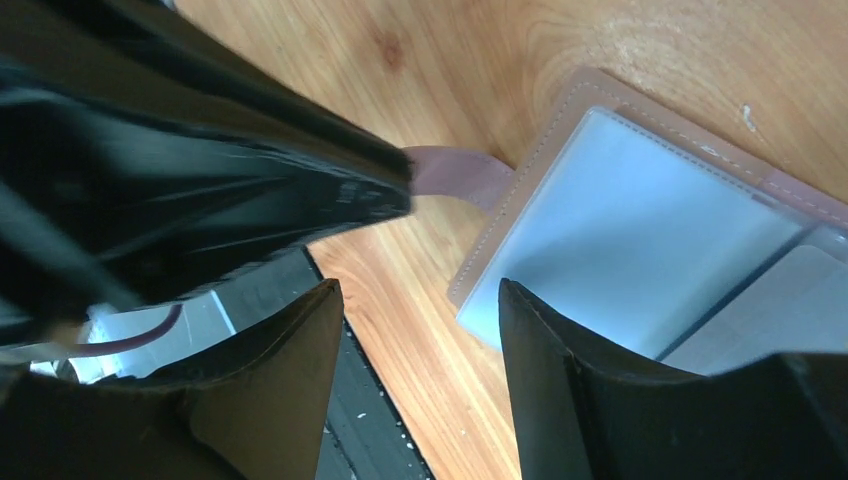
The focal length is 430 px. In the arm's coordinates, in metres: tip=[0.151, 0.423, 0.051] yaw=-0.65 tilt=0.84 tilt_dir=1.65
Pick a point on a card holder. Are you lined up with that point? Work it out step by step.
Card holder: at (646, 219)
Spot straight below the gripper: (462, 259)
Offset right in the image ≈ 0.068 m
Offset up in the image ≈ 0.028 m
Image right, in the arm's axes = (cos(yaw), sin(yaw)) = (cos(-0.65), sin(-0.65)) = (0.796, -0.605)
Image up, in the arm's axes = (-sin(yaw), cos(yaw)) = (0.605, 0.796)
Move = offset right × image right + offset up × image up = 0.068 × (0.796, -0.605) + 0.028 × (0.605, 0.796) = (0.071, -0.019) m
Goal = tip + move = (0.151, 0.423) + (0.071, -0.019) = (0.222, 0.404) m
Length of the move = √(0.071² + (-0.019)²) = 0.073 m
Lined up (within 0.02 m)? 0.073 ≥ 0.02, so no
